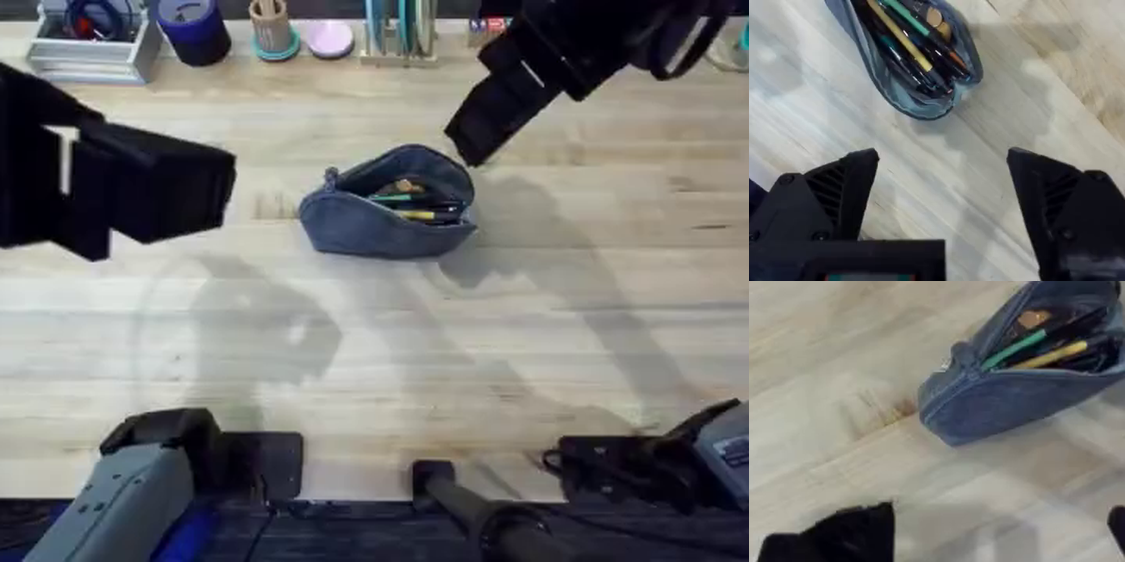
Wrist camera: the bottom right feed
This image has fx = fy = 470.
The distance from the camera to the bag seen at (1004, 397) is 44 centimetres.
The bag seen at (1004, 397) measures 11 centimetres across.
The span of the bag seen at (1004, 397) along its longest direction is 24 centimetres.
